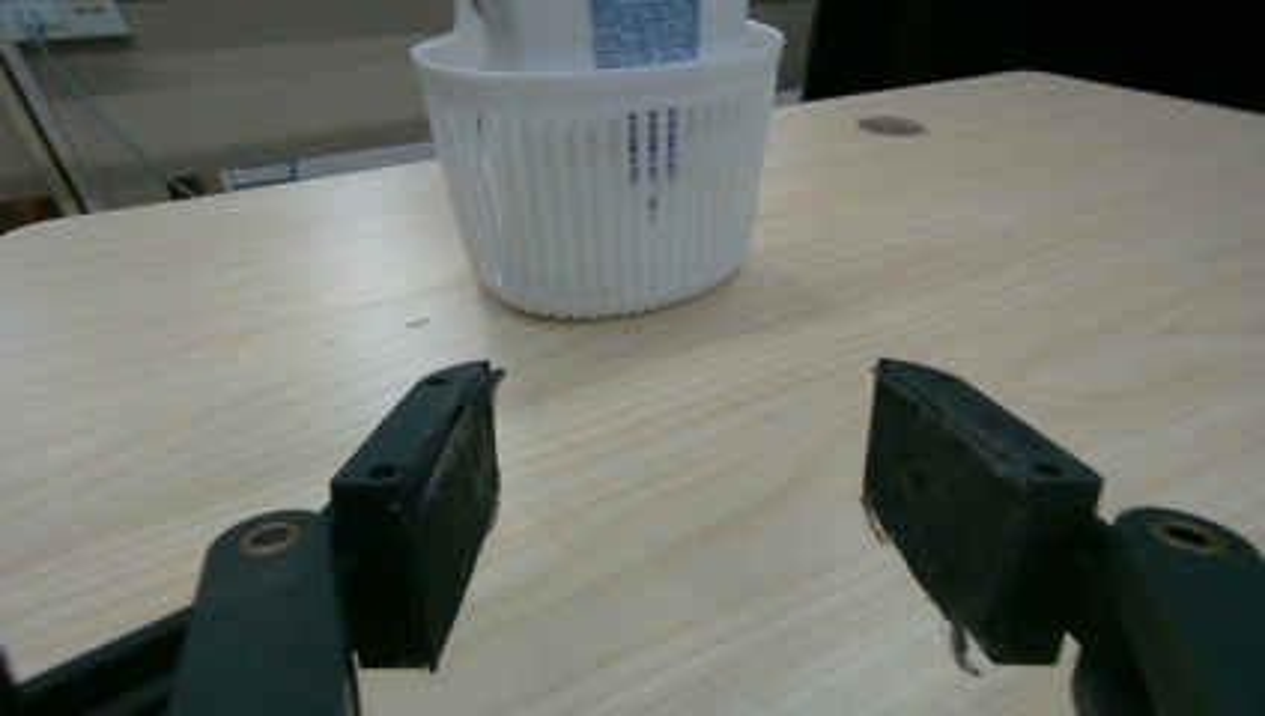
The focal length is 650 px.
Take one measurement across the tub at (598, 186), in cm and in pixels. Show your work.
Physical size: about 12.1 cm
Opposite edges: (438, 154), (759, 177)
Apparent size = sqrt((759 - 438)^2 + (177 - 154)^2) = 322 px
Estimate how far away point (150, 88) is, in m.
1.230
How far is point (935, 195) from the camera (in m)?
0.379
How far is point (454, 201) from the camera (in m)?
0.249
